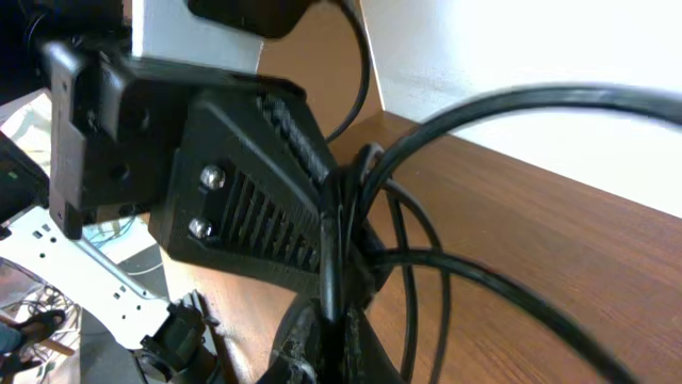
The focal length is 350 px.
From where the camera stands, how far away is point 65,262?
1.246 ft

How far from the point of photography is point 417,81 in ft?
3.189

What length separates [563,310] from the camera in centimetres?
49.5

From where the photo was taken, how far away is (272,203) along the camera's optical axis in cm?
11.5

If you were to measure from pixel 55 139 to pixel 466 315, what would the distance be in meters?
0.548

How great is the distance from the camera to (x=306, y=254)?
0.116 m

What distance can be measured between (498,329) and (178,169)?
1.709 feet

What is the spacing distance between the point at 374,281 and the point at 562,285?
535 millimetres

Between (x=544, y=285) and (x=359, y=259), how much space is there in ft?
1.754

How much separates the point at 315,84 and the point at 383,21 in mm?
258

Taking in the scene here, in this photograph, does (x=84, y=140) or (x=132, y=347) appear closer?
(x=84, y=140)

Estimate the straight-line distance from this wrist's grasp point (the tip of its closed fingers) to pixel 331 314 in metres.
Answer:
0.012

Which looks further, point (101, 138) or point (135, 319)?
point (135, 319)

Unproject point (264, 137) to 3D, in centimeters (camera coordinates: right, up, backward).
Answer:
(-2.4, 1.8, -11.4)

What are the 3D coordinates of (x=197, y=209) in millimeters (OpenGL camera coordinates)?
(-49, -6, -121)

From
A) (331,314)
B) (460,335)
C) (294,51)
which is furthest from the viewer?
(294,51)

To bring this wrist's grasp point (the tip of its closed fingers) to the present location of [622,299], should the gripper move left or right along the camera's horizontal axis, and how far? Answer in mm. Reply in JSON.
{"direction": "right", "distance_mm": 406}

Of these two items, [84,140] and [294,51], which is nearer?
[84,140]

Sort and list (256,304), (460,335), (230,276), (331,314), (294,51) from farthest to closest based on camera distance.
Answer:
(294,51)
(230,276)
(256,304)
(460,335)
(331,314)

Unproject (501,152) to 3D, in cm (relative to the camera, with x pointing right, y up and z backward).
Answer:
(39.4, 9.5, -83.1)

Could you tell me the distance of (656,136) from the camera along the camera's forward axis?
54.1 cm

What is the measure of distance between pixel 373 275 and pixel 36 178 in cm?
41.7

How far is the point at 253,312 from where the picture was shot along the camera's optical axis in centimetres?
64.0

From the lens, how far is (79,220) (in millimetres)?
120

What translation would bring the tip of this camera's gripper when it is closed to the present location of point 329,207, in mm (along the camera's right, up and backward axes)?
(-2, 30, -13)

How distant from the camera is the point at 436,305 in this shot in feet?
1.819

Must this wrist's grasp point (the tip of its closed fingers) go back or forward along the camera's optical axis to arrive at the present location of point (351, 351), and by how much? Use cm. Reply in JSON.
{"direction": "back", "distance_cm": 2.9}
